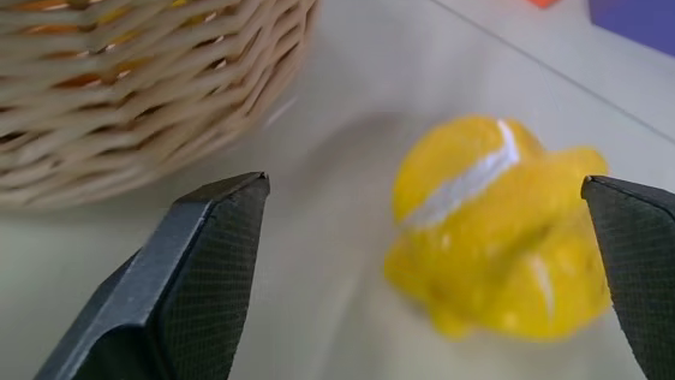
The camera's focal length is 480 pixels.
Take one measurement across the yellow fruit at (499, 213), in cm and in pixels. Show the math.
True size ≈ 6.7 cm
Opposite edges: (495, 329), (504, 120)
Apparent size = √((504 − 495)² + (329 − 120)²) = 209 px
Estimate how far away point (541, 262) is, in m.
0.13
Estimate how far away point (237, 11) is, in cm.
12.8
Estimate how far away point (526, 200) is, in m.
0.14
